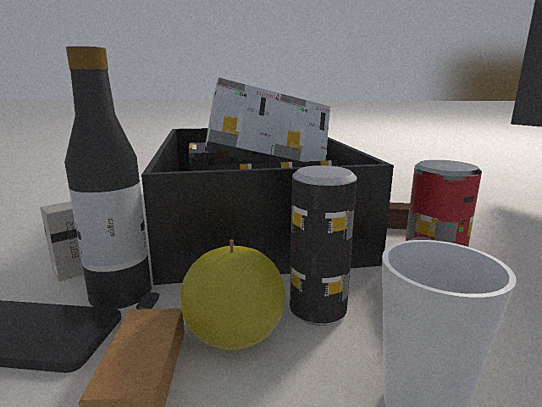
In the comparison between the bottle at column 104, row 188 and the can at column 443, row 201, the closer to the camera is the bottle.
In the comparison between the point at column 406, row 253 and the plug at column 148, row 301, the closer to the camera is the point at column 406, row 253.
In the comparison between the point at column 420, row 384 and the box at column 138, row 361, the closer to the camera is the point at column 420, row 384.
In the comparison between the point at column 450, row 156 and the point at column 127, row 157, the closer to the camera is the point at column 127, row 157.
